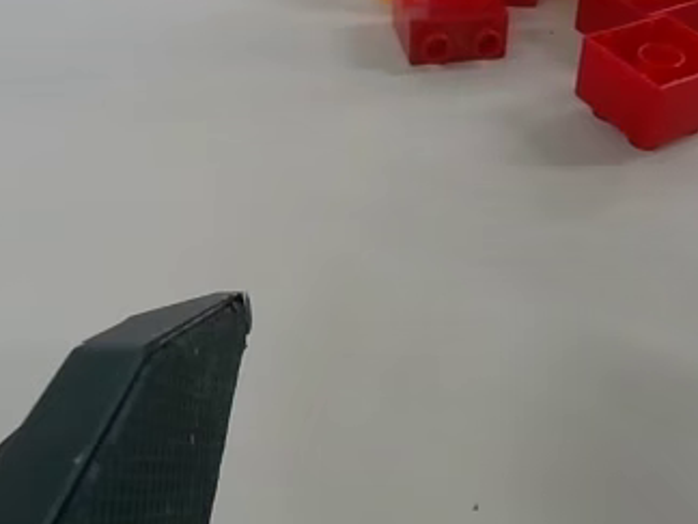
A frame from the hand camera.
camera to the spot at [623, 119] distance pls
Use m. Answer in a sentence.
Relative to the camera, the spot at [623, 119] sits at a depth of 0.210 m.
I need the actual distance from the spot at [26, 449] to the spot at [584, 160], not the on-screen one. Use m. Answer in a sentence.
The straight-line distance between the spot at [26, 449] and the spot at [584, 160] is 0.168 m.
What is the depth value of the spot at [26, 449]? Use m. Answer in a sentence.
The spot at [26, 449] is at a depth of 0.068 m.
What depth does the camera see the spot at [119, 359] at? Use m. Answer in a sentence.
From the lens, the spot at [119, 359] is about 0.077 m away.
